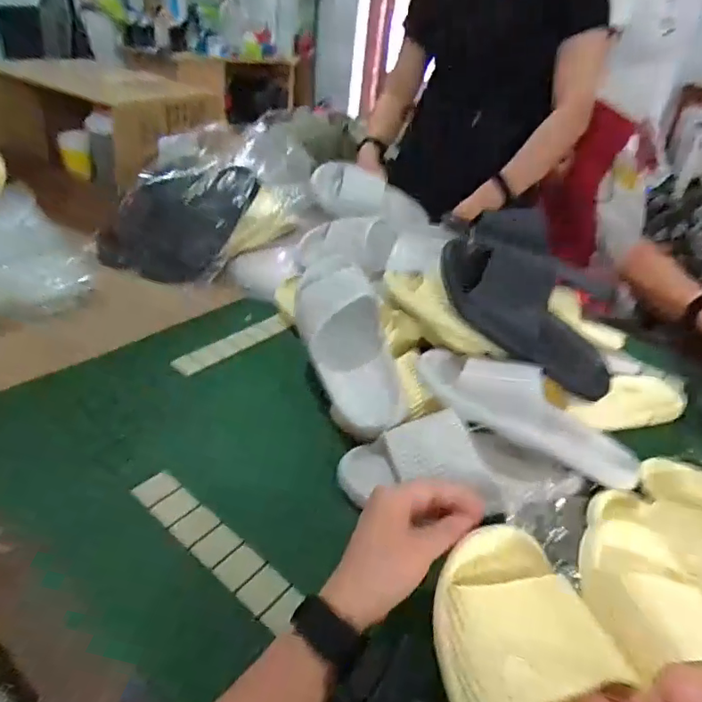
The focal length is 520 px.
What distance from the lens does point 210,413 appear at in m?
0.689

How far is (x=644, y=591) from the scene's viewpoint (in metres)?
0.339

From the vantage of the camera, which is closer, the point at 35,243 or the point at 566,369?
the point at 566,369

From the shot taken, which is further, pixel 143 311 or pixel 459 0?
pixel 459 0

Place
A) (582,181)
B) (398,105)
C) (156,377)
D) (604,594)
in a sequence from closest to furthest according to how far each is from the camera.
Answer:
1. (604,594)
2. (156,377)
3. (398,105)
4. (582,181)

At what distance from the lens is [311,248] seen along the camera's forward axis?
76.9 cm

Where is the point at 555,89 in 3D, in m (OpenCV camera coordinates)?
(0.372, -0.476, 0.941)

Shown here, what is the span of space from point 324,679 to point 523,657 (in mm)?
128

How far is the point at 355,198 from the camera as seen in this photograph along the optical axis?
3.203 ft

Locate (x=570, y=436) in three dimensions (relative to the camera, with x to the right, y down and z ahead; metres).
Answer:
(0.245, 0.096, 0.576)

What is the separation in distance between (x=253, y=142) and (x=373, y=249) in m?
0.434

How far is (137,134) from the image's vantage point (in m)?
0.932

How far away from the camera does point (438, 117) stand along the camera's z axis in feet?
3.794

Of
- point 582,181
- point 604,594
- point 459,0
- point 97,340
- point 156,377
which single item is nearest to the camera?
point 604,594

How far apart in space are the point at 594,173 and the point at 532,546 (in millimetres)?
1665

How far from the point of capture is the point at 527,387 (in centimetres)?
57.6

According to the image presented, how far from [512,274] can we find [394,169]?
0.677 metres

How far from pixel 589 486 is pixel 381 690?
13.22 inches

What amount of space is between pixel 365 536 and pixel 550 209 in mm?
1641

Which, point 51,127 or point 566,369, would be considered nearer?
point 566,369

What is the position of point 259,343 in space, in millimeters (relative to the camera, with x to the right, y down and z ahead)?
(-132, -11, 745)

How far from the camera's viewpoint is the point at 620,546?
386 millimetres

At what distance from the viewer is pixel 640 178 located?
1884mm
